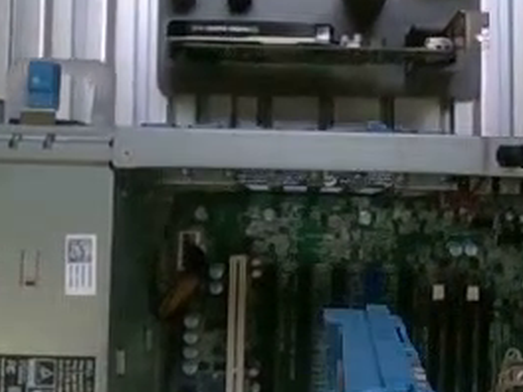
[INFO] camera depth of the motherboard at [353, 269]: 48 cm
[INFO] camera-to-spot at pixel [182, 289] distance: 41 cm
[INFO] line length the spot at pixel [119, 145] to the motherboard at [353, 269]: 20 cm
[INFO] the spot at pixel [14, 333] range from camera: 34 cm
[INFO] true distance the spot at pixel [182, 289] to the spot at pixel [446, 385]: 18 cm
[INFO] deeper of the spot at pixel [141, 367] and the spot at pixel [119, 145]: the spot at pixel [141, 367]
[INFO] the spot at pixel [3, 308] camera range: 34 cm
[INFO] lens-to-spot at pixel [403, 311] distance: 47 cm
